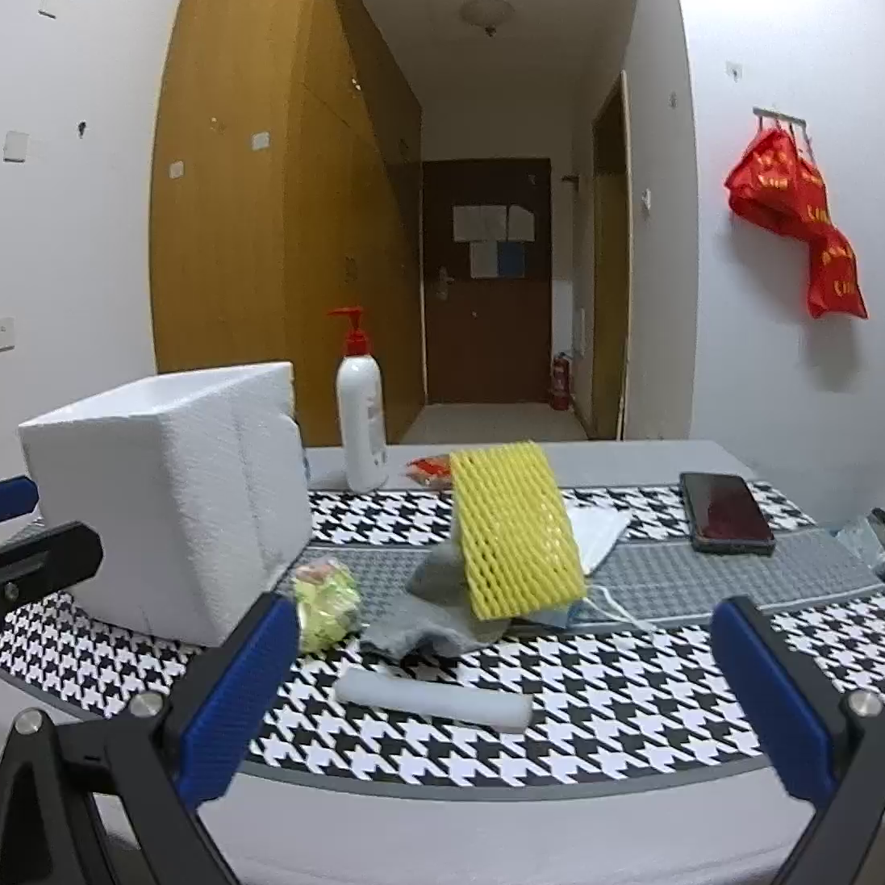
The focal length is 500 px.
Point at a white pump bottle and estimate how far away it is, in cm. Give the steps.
Position in the image: (358, 410)
Edges: (352, 307), (366, 490)
Apparent span = sqrt((366 - 352)^2 + (490 - 307)^2) = 184 px
True span ≈ 19.8 cm
Distance from the camera = focal length * true span / apparent span = 500 * 19.8 / 184 = 53.8 cm
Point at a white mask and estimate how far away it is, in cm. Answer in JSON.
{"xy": [600, 532], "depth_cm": 42.8}
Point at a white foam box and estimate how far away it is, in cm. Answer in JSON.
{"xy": [173, 503], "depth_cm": 24.9}
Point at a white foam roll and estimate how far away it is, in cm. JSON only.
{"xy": [435, 700], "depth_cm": 23.7}
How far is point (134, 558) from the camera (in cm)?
25.6
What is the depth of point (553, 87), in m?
2.993
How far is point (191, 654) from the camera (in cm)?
26.5
